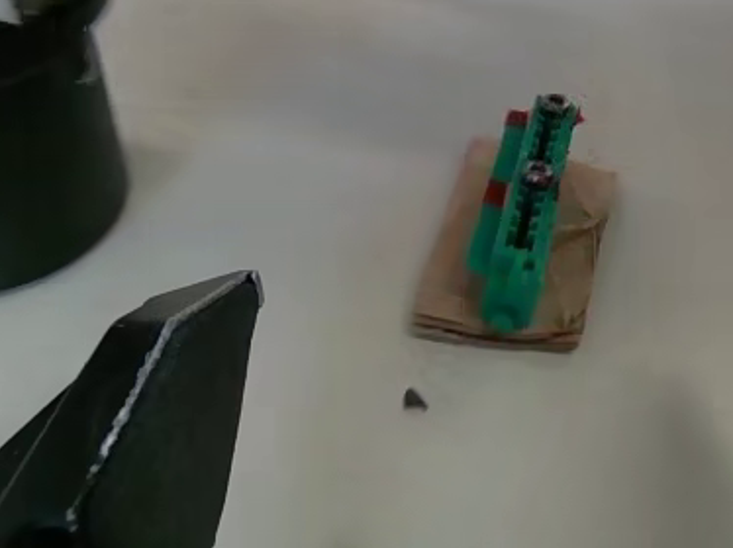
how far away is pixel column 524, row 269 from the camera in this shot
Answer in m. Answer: 0.117
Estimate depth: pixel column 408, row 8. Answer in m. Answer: 0.197
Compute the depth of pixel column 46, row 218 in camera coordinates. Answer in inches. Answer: 5.0
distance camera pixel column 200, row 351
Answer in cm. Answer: 8.4
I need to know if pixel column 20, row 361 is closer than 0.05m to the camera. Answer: no
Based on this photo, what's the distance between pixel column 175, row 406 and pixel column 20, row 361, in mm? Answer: 57
